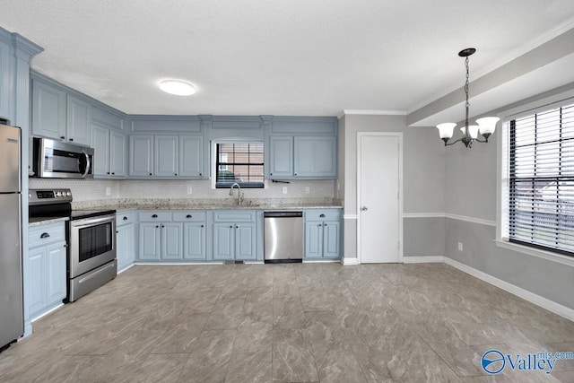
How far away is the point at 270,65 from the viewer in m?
2.66

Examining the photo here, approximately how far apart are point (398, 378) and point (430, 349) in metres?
0.50

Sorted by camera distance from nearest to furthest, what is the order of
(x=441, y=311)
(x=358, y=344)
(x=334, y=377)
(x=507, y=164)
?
1. (x=334, y=377)
2. (x=358, y=344)
3. (x=441, y=311)
4. (x=507, y=164)

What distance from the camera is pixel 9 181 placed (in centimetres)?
203

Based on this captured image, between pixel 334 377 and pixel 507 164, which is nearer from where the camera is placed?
pixel 334 377

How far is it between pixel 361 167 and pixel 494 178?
176 cm

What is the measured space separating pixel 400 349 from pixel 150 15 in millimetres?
3188

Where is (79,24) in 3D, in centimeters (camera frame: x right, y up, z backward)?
(-162, 130, -202)

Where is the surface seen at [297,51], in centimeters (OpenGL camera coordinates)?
(9, 129, -238)

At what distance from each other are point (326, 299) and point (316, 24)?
272cm

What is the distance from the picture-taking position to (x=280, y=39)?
7.18 ft

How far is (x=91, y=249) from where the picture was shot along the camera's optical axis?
3164mm

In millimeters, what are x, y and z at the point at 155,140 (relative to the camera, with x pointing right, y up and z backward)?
(-2288, 890, -4508)

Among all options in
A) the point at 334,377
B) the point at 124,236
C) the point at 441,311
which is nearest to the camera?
the point at 334,377

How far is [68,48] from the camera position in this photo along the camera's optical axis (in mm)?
2373

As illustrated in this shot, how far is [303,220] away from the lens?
14.2 feet

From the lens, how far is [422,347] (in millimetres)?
2078

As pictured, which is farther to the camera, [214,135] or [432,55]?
[214,135]

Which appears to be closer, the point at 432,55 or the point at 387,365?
the point at 387,365

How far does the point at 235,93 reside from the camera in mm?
3467

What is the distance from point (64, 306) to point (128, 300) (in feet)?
2.06

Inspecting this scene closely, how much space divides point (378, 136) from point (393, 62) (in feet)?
5.91

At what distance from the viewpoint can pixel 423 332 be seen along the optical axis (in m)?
2.29
